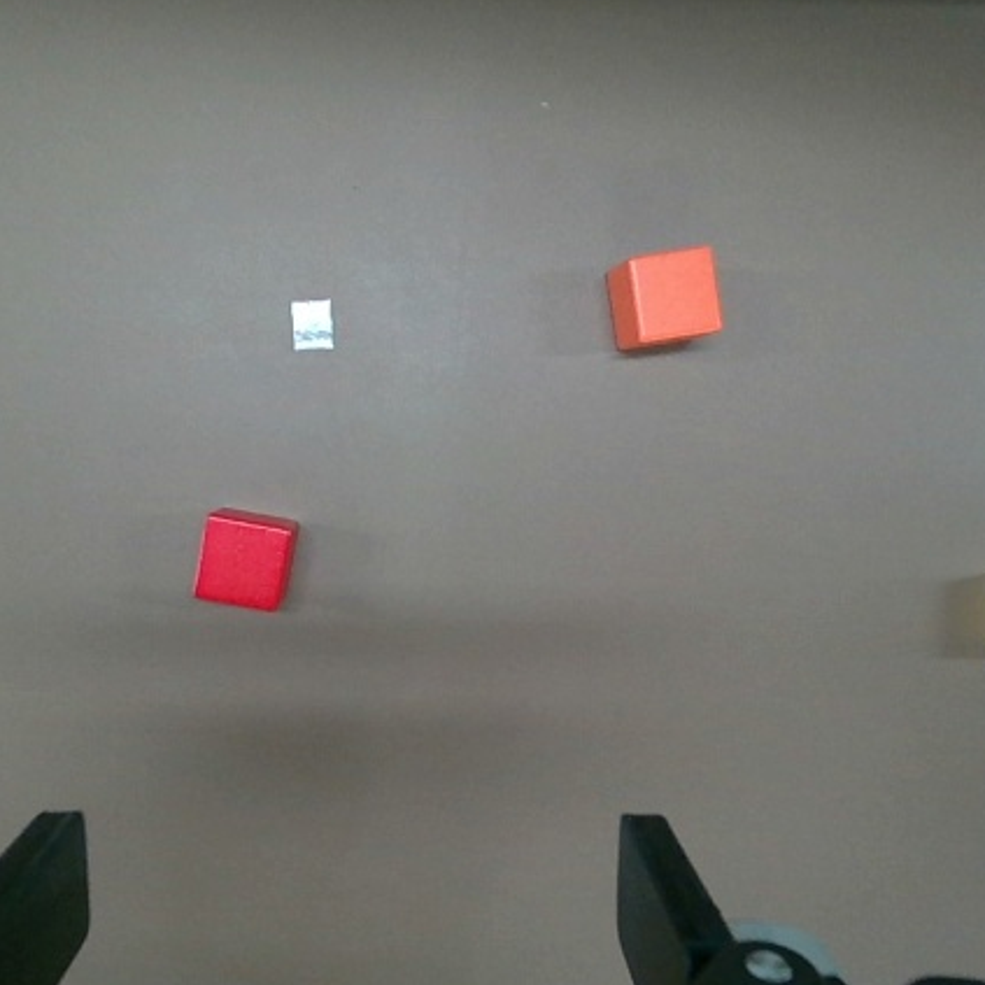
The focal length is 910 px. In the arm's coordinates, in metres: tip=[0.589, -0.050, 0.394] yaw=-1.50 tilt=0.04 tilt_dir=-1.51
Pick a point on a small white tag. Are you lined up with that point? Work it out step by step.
Small white tag: at (313, 327)
Spot straight below the gripper: (369, 538)
Error right in the image ≈ -0.031 m
Error up in the image ≈ 0.132 m
Image right, in the arm's axes = (cos(yaw), sin(yaw)) = (cos(-1.50), sin(-1.50)) = (0.071, -0.997)
Image up, in the arm's axes = (-sin(yaw), cos(yaw)) = (0.997, 0.071)
Move = error right × image right + error up × image up = -0.031 × (0.071, -0.997) + 0.132 × (0.997, 0.071) = (0.129, 0.040) m
New position = tip + move = (0.589, -0.050) + (0.129, 0.040) = (0.718, -0.010) m
Length of the move = √(0.129² + 0.040²) = 0.135 m
Lined up (within 0.02 m)? 0.135 ≥ 0.02, so no
